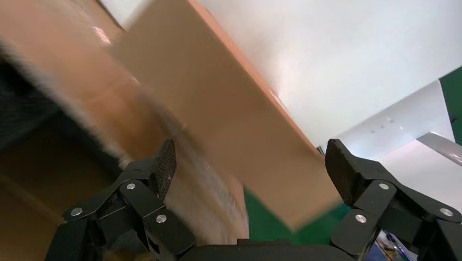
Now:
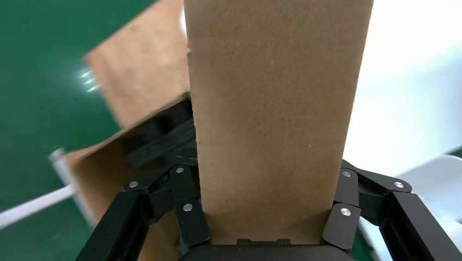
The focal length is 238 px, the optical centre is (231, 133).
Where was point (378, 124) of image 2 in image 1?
[372, 49]
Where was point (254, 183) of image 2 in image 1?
moved
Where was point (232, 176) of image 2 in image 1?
moved
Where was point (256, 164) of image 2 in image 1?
moved
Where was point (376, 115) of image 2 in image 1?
[370, 34]
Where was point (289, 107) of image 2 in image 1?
moved
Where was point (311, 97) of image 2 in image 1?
moved
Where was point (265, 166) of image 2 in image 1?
moved
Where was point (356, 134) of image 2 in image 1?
[336, 70]
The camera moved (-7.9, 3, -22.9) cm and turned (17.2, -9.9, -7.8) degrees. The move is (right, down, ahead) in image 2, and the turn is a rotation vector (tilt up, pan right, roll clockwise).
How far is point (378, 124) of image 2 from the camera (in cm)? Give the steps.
Match in image 1: (372, 49)
Lens distortion: small
Corrected for the turn = (372, 49) rotated by (-17.2, 9.9, 7.8) degrees = (432, 142)
Parallax in x = 432 - 378 = 54 px
Pixels from centre = 432 - 231 = 201 px
Depth = (focal length × move right - pixels from centre × move ahead) / parallax = (238 × (-7.9) - 201 × (-22.9)) / 54 = (-1880.2 - (-4602.9)) / 54 = 2722.7 / 54 = 50.4 cm
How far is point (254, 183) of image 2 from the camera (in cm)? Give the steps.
Match in image 1: it moved, so can't triangulate
Depth ≈ 9.3 cm
